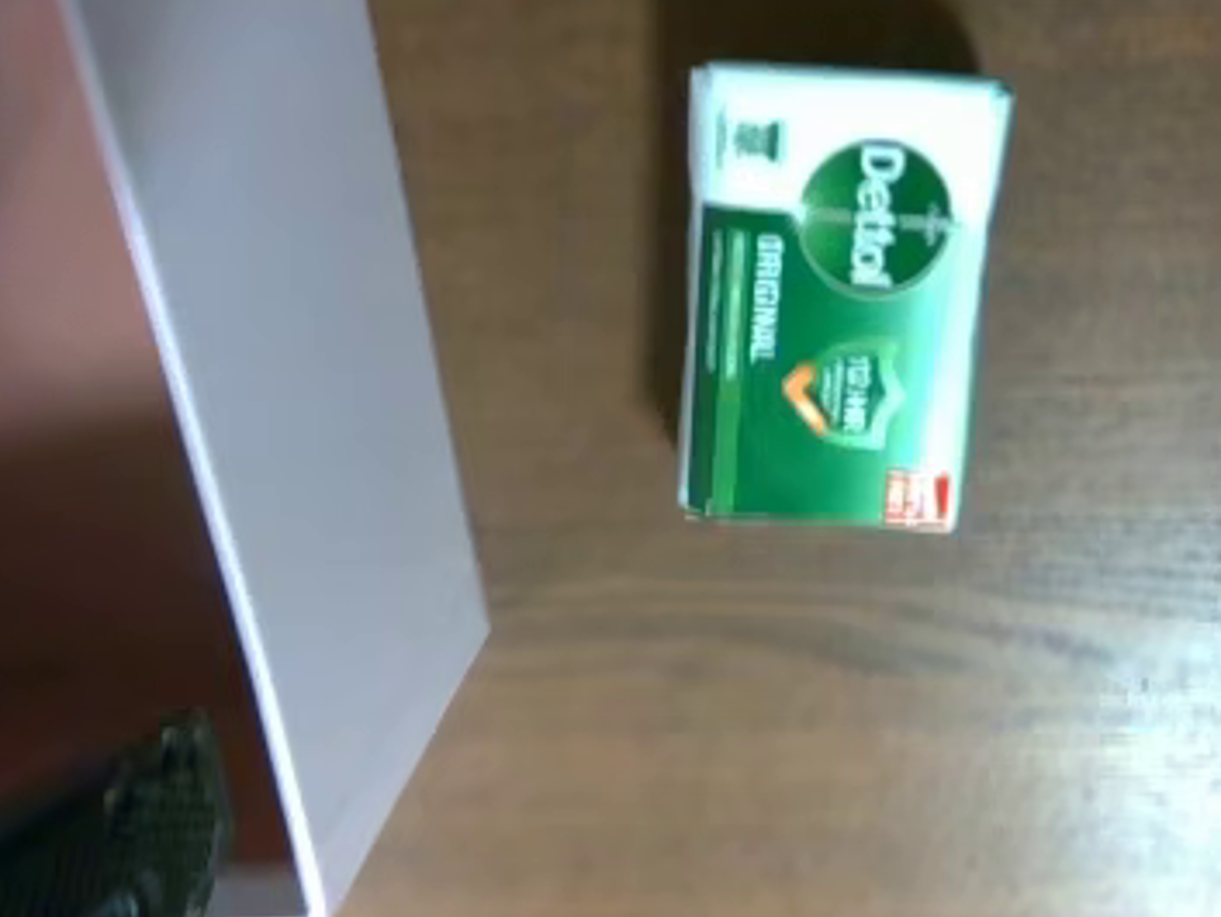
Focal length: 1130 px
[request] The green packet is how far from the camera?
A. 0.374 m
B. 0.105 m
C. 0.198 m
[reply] C.
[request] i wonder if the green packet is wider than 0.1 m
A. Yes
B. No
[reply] B.
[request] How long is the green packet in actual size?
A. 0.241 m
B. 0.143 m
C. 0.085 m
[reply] C.
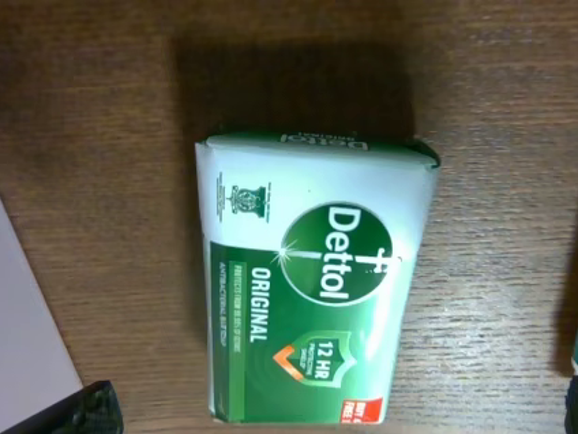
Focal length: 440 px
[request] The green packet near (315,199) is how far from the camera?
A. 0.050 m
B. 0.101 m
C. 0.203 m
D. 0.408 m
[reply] B.
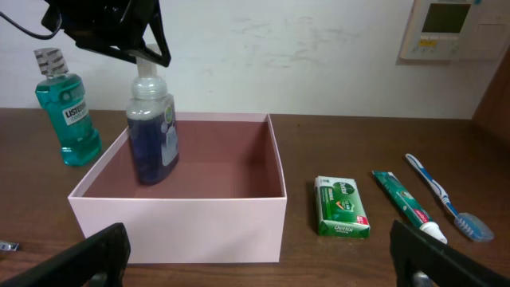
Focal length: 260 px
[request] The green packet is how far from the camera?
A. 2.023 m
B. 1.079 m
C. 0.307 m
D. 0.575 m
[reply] C.
